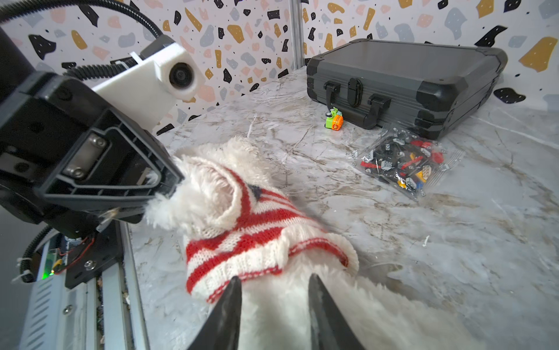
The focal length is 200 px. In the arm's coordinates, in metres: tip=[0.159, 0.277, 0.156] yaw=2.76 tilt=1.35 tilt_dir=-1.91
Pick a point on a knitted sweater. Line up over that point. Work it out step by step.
Knitted sweater: at (265, 246)
Where the gripper would land: below the picture
Error right in the picture: about -0.007 m
Error up in the picture: about 0.025 m
Picture right, in the arm's axes = (cos(yaw), sin(yaw)) = (cos(2.76), sin(2.76)) = (-0.928, 0.372)
Picture up, in the arm's axes = (-sin(yaw), cos(yaw)) = (-0.372, -0.928)
Move = error right * picture right + error up * picture up = -0.007 * (-0.928, 0.372) + 0.025 * (-0.372, -0.928) = (-0.003, -0.026) m
Target = tip + move = (0.159, 0.277) + (-0.003, -0.026) = (0.156, 0.251) m
Distance to move = sqrt((-0.003)^2 + (-0.026)^2) = 0.026 m
Lined up already (within 0.02 m)? 0.026 >= 0.02, so no
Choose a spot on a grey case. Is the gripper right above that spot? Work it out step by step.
Grey case: at (418, 85)
Where the gripper would land: below the picture
Error right in the picture: about 0.233 m
Error up in the picture: about 0.287 m
Picture right, in the arm's axes = (cos(yaw), sin(yaw)) = (cos(2.76), sin(2.76)) = (-0.928, 0.372)
Picture up, in the arm's axes = (-sin(yaw), cos(yaw)) = (-0.372, -0.928)
Move = error right * picture right + error up * picture up = 0.233 * (-0.928, 0.372) + 0.287 * (-0.372, -0.928) = (-0.323, -0.180) m
Target = tip + move = (0.159, 0.277) + (-0.323, -0.180) = (-0.164, 0.097) m
Distance to move = sqrt((-0.323)^2 + (-0.180)^2) = 0.370 m
Lined up (within 0.02 m)? 0.370 >= 0.02, so no
